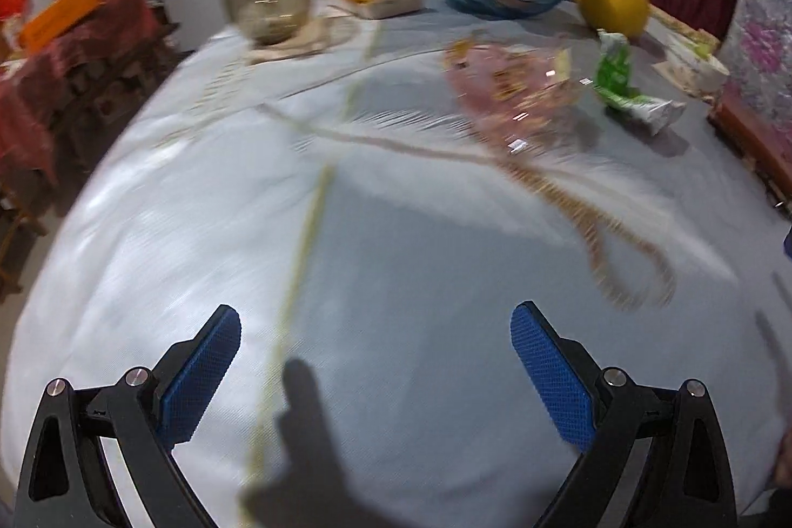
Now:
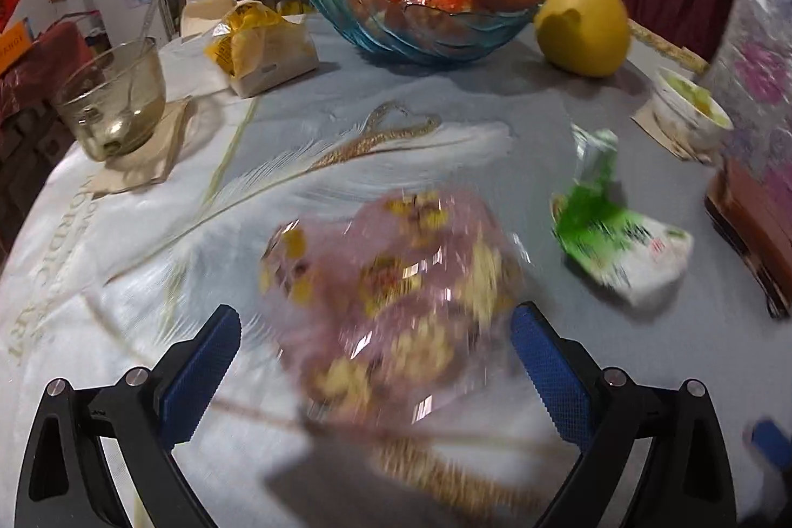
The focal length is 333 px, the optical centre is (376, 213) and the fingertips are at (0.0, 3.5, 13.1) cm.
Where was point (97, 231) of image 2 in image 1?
[261, 78]
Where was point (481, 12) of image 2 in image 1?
out of view
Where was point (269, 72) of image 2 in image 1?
[389, 4]
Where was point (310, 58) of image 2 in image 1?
[417, 1]
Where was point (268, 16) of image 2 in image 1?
out of view
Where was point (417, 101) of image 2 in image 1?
[498, 32]
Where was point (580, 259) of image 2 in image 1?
[611, 95]
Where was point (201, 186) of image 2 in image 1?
[356, 56]
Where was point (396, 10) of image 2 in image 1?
out of view
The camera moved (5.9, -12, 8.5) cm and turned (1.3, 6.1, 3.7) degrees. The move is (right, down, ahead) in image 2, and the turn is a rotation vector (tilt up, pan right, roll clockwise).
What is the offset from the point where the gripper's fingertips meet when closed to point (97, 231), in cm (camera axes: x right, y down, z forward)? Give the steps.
Same point in image 1: (261, 78)
Lens distortion: too large to triangulate
Estimated depth ≈ 17.4 cm
Right of the camera ≈ -19.8 cm
Down from the camera ≈ 1.2 cm
Offset = (right, down, depth) - fingertips = (-19.8, 1.2, 17.4) - (0.0, 3.5, 13.1) = (-19.8, -2.3, 4.3) cm
Between the fingers? no
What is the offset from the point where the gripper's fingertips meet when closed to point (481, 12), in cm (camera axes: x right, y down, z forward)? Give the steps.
Same point in image 1: out of view, so can't triangulate
Estimated depth ≈ 24.0 cm
Right of the camera ≈ 9.1 cm
Down from the camera ≈ -17.4 cm
Offset = (right, down, depth) - fingertips = (9.1, -17.4, 24.0) - (0.0, 3.5, 13.1) = (9.1, -20.9, 10.9) cm
Between the fingers? no
